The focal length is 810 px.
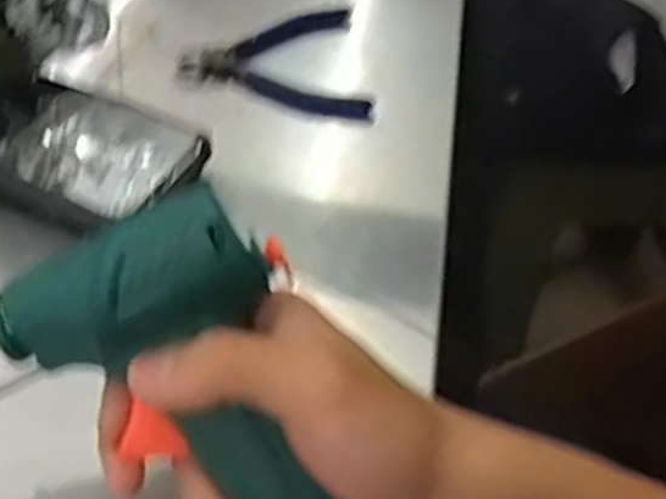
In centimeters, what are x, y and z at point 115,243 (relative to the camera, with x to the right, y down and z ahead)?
(-6.9, -0.2, 25.4)

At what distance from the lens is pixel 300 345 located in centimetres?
25.9

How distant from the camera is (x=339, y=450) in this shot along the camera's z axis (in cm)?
25.7

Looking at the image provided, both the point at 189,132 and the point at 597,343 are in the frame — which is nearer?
the point at 189,132

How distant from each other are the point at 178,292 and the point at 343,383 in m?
0.06

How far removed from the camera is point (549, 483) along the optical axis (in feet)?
0.94

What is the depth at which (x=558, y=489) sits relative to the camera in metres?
0.28

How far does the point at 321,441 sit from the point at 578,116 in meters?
0.59

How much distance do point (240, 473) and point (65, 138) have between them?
0.821 ft

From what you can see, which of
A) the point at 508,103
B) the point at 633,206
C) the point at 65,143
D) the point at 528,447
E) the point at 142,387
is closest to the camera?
the point at 142,387

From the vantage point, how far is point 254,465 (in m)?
0.27

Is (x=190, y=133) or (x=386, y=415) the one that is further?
(x=190, y=133)

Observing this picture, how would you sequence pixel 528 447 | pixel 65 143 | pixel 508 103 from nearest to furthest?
pixel 528 447
pixel 65 143
pixel 508 103

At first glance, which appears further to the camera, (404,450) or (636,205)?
(636,205)

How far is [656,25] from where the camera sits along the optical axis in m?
0.76

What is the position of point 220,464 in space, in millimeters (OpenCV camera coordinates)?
(-38, 71, 272)

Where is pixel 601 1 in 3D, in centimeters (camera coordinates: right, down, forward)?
(24.8, -22.9, 75.1)

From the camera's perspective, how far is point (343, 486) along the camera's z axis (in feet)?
0.87

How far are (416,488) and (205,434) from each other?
71mm

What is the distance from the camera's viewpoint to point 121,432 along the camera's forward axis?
0.900ft

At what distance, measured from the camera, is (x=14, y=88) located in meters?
0.45

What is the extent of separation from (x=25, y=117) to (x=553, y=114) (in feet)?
1.64

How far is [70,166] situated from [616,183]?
2.156ft
